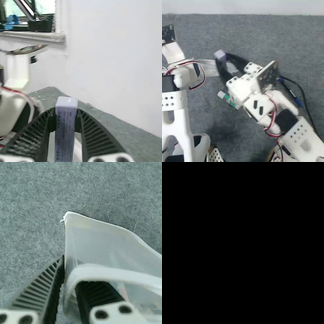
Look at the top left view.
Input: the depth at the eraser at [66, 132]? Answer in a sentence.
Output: Measured from the camera, the eraser at [66, 132] is 123 mm away.
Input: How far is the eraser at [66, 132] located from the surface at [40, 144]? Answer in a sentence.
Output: As the crow flies, the eraser at [66, 132] to the surface at [40, 144] is 40 mm.
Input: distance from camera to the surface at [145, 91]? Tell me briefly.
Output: The scene depth at the surface at [145, 91] is 485 mm.
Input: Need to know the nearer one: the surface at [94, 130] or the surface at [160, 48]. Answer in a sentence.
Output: Between the surface at [94, 130] and the surface at [160, 48], the one closer to the camera is the surface at [94, 130].
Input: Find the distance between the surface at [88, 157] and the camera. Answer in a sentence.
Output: Along the camera's viewing axis, the surface at [88, 157] is 77 mm out.
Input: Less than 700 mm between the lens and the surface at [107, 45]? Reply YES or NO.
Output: YES
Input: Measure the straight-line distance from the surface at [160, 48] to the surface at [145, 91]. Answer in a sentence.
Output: A straight line from the surface at [160, 48] to the surface at [145, 91] would be 136 mm long.
